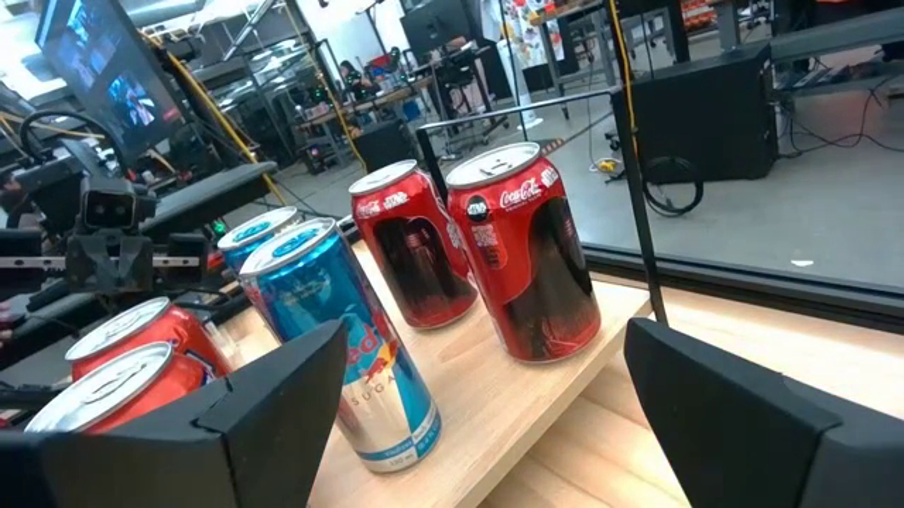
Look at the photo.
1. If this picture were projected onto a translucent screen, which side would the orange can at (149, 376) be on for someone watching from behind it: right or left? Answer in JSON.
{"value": "right"}
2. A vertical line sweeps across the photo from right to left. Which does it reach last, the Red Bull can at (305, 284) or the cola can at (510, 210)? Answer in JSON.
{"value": "the Red Bull can"}
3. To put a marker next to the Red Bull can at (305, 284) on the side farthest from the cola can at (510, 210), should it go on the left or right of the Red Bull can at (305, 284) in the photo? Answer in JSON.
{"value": "left"}
